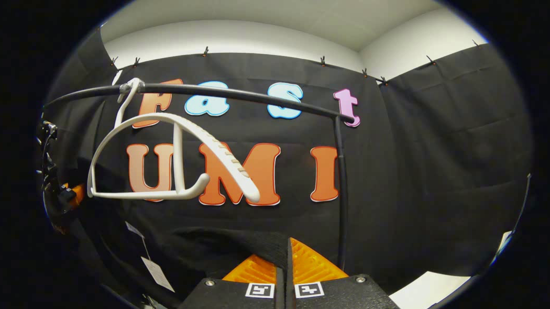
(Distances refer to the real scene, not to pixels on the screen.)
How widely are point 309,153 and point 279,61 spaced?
71.3 centimetres

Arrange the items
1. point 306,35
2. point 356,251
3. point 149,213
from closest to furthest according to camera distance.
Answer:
point 149,213 → point 356,251 → point 306,35

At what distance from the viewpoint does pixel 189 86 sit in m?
0.20

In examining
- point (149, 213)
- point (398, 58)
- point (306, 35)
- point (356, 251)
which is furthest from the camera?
point (306, 35)

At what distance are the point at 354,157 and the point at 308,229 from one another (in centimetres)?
50.8

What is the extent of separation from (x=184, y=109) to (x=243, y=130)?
0.34 meters

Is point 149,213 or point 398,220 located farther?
point 398,220

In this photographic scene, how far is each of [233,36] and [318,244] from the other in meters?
2.34

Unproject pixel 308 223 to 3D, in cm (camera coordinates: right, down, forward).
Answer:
(15.8, 37.4, 73.1)

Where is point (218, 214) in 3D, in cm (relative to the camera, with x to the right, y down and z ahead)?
(-26.1, 31.3, 69.4)

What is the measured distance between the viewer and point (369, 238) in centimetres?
76.3

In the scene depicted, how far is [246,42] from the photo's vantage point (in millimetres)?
1519

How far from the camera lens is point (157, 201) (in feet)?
2.15

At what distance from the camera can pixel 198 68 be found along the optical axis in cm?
82.4

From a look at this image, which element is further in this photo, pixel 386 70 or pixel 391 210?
pixel 386 70

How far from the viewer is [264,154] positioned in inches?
31.13

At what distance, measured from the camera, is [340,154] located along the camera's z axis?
1.019 ft

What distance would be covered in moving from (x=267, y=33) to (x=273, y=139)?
190.5 cm

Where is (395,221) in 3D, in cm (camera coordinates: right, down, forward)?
(81.2, 50.6, 82.7)

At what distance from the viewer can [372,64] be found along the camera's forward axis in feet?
5.84

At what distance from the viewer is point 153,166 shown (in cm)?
67.1

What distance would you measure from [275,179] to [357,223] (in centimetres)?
54.5

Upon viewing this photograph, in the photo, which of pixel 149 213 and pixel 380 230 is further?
pixel 380 230
